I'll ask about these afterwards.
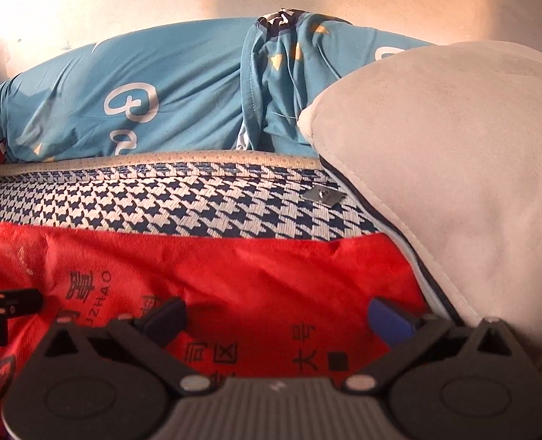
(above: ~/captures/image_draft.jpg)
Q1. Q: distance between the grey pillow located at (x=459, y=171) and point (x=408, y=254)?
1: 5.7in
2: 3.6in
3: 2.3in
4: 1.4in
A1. 3

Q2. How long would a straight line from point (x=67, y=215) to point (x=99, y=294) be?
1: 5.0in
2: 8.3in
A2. 1

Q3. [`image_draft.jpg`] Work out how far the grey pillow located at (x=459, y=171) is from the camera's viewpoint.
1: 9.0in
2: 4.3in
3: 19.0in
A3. 2

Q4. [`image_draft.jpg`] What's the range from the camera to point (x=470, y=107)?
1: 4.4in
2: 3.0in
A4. 1

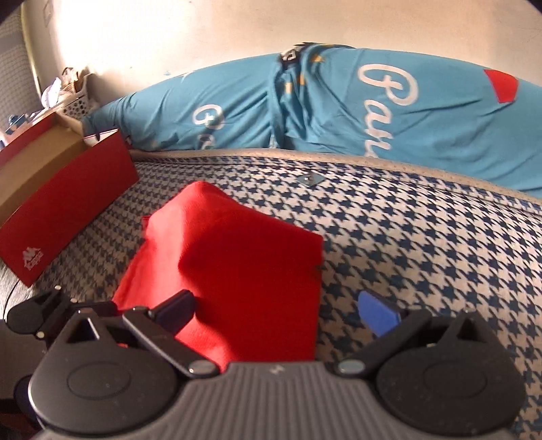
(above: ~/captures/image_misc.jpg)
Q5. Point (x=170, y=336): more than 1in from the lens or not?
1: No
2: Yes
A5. 2

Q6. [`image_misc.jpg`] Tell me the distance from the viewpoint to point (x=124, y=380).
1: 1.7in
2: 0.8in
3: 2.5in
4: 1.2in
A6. 1

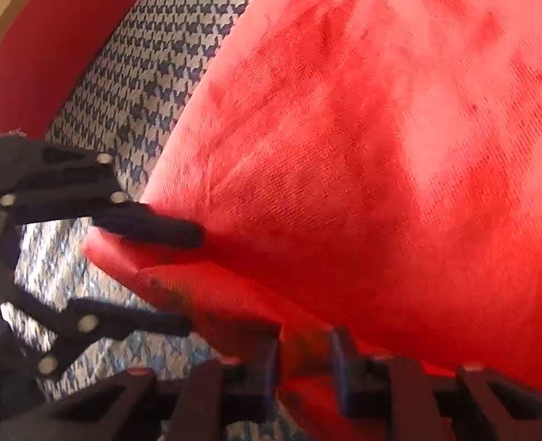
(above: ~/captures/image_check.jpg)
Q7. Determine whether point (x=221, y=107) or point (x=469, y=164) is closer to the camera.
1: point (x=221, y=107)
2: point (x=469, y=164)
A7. 2

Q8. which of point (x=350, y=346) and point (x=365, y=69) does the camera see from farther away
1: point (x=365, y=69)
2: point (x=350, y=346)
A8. 1

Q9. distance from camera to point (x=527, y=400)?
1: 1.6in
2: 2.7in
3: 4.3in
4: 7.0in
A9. 2

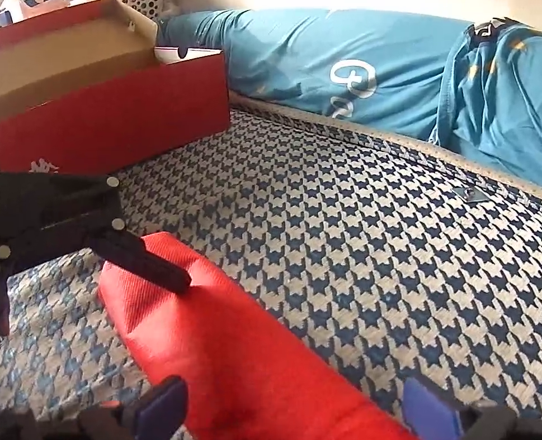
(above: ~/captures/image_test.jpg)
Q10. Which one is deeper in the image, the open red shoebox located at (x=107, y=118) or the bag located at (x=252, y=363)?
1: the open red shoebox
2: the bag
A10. 1

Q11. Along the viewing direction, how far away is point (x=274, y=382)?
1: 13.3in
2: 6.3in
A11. 2

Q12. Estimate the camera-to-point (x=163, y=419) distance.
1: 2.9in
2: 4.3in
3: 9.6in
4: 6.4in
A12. 2

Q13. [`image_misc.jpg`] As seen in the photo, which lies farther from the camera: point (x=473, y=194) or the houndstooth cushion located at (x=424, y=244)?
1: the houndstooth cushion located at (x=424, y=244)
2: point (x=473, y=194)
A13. 2

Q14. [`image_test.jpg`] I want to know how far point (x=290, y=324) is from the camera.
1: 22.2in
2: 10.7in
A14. 2

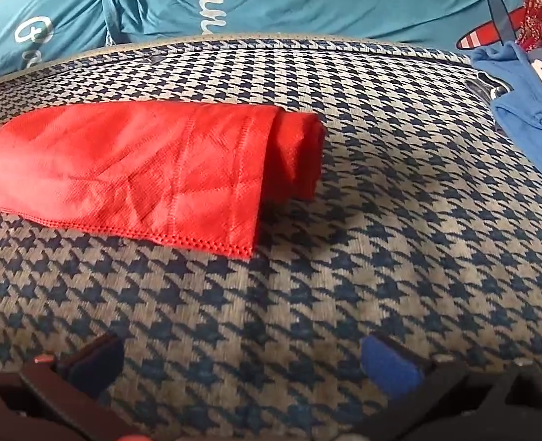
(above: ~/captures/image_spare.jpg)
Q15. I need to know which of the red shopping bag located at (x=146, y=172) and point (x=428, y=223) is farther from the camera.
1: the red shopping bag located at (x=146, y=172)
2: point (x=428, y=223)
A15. 2

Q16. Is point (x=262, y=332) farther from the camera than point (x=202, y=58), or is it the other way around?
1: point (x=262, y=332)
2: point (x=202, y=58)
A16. 2

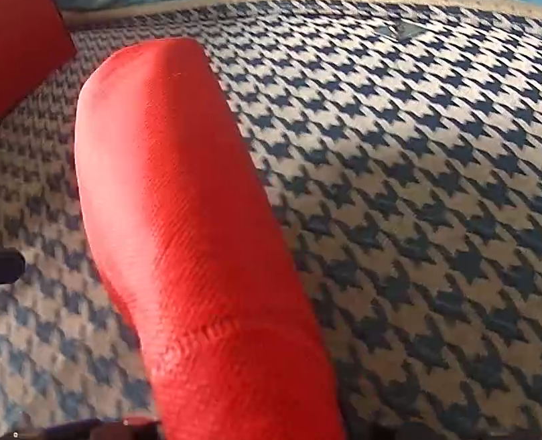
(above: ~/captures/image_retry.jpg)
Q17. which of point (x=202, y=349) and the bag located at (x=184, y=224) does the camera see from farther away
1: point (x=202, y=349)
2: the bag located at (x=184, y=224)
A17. 2

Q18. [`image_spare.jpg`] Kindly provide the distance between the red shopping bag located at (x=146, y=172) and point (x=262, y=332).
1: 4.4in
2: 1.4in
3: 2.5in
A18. 1

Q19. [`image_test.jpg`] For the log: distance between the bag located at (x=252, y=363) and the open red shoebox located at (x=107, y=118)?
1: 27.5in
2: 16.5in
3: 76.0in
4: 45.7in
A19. 2

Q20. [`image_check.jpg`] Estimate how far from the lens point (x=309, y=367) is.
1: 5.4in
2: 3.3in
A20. 1

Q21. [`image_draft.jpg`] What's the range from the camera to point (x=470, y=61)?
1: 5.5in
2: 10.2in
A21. 1

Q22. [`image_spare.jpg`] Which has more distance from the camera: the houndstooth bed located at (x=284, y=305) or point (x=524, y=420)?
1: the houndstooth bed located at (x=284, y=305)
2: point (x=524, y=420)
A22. 1

